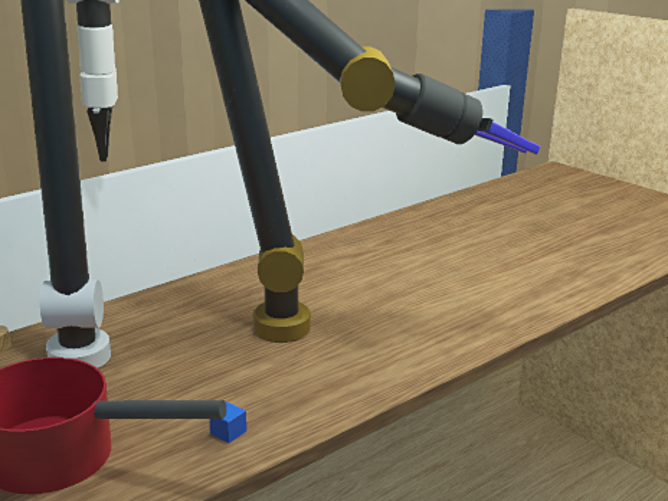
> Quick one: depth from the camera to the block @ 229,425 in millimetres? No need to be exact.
1116
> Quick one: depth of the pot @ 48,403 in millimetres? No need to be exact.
1160
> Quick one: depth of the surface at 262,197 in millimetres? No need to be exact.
1294
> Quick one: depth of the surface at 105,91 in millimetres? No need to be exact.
1466
